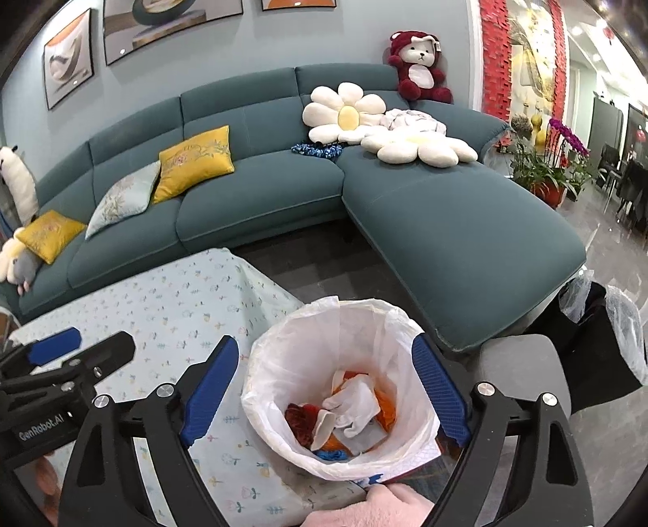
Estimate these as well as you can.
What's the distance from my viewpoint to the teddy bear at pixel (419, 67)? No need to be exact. 120 centimetres
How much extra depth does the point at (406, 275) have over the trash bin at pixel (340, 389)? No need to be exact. 17 centimetres
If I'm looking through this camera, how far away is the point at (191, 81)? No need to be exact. 103 centimetres
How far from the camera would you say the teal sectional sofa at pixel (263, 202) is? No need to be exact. 90 centimetres
